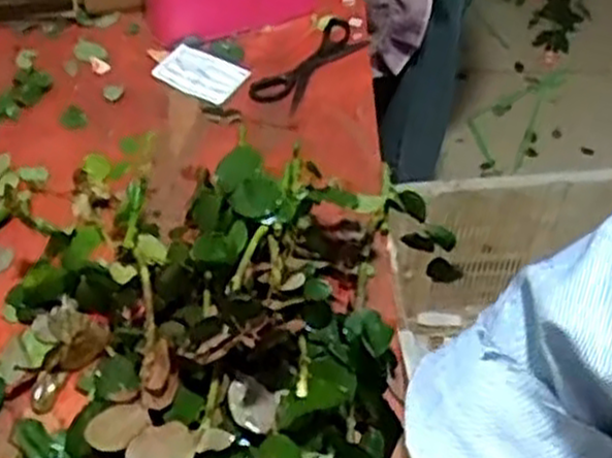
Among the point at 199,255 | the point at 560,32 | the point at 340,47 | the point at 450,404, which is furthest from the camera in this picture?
the point at 560,32

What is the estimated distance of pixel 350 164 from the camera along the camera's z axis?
0.863m

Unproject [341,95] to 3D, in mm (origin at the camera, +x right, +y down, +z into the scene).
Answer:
(40, -151, 924)

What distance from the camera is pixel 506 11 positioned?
8.472 feet

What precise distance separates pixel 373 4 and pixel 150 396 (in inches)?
36.11

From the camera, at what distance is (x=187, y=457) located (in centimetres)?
53.3

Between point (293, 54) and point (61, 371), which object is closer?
point (61, 371)

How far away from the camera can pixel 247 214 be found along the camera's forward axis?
662mm

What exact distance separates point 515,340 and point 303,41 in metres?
0.729

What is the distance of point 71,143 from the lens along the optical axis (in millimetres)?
863

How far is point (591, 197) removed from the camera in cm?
156.8

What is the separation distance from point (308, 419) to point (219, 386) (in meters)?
0.071

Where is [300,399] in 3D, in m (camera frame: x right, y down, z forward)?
(-0.004, 0.115, 0.563)

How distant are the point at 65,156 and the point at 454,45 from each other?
889 mm

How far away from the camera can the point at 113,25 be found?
39.17 inches

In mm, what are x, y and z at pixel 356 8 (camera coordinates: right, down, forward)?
(66, -289, 1070)

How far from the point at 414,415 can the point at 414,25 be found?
3.553 ft

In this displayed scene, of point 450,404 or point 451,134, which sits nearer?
point 450,404

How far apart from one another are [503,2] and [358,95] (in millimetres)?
1862

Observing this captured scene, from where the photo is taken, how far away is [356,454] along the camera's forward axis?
1.788 ft

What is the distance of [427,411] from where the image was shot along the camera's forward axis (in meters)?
0.334

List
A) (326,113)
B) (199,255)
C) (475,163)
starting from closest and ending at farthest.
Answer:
(199,255) < (326,113) < (475,163)
